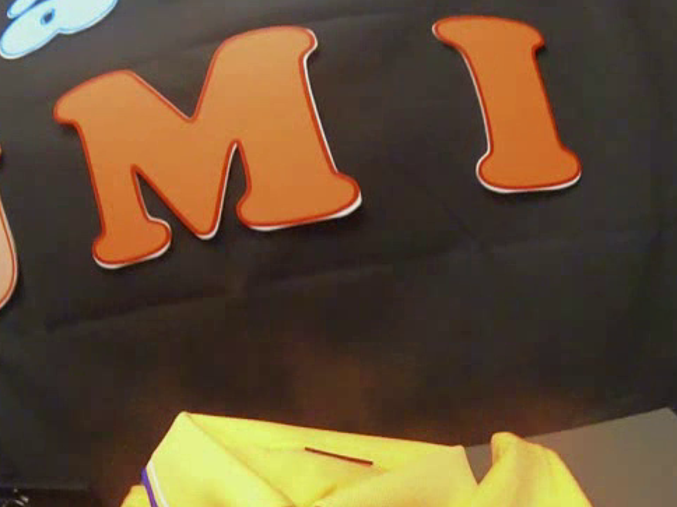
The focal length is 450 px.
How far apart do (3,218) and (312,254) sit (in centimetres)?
48.3

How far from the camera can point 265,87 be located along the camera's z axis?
1.775ft

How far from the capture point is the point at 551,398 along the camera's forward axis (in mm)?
615

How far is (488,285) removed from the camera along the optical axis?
58.6 centimetres

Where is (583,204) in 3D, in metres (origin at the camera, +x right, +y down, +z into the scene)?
(0.350, -0.102, 0.577)

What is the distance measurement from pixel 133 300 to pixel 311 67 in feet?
1.436

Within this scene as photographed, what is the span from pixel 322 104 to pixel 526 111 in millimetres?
276

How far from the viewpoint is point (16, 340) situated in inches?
23.33

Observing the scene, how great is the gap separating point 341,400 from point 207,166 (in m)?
0.410

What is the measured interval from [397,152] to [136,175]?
33.8cm

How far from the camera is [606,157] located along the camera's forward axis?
56.9 centimetres

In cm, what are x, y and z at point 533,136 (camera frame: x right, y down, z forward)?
(26.8, -20.1, 56.3)

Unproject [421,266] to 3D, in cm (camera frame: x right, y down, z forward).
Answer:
(10.8, 1.6, 58.1)

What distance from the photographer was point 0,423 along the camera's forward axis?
62.2cm

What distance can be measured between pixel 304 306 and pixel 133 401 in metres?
0.323

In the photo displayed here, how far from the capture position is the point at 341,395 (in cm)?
60.7

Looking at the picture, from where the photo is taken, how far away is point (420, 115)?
1.827 ft

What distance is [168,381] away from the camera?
601 millimetres
